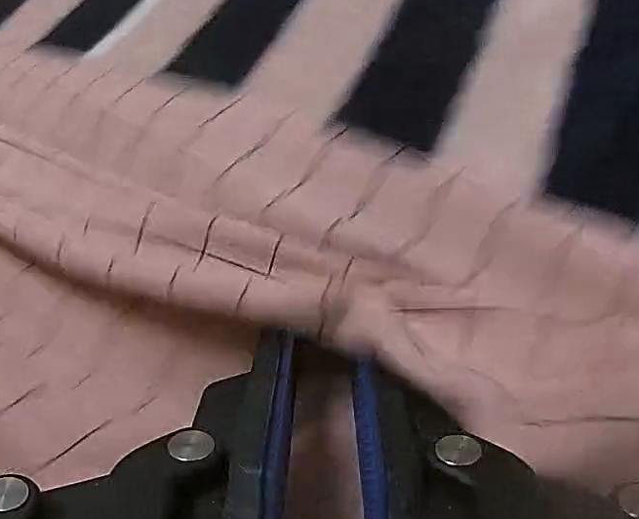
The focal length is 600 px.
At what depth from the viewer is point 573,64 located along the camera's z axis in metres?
0.165

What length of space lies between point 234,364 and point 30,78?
0.137 meters

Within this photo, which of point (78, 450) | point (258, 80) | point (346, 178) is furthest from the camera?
point (258, 80)

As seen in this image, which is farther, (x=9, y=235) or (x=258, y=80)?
(x=258, y=80)

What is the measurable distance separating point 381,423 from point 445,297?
40 mm

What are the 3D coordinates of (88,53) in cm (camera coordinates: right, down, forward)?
(-8.8, -7.6, 20.5)

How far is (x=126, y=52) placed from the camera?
0.201m

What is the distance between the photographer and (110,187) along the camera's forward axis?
0.519 feet

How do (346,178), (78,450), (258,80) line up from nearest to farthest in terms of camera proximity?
(78,450) → (346,178) → (258,80)

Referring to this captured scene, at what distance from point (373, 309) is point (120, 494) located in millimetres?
65

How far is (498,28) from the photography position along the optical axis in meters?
0.177

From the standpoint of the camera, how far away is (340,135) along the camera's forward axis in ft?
0.523

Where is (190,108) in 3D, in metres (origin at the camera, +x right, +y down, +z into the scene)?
(-0.039, -0.044, 0.173)

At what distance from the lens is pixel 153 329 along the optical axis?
14.0cm

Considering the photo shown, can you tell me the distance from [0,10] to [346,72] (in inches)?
7.15

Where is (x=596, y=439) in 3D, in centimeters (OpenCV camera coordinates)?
(5.0, 3.4, 9.8)

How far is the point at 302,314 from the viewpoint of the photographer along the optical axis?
0.122 metres

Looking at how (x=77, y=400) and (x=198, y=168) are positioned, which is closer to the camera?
(x=77, y=400)

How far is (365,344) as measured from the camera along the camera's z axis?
0.116 meters

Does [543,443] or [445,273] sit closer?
[543,443]

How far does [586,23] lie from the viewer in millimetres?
172

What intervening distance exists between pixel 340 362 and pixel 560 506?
6.3cm

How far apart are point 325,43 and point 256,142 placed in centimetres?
4.9
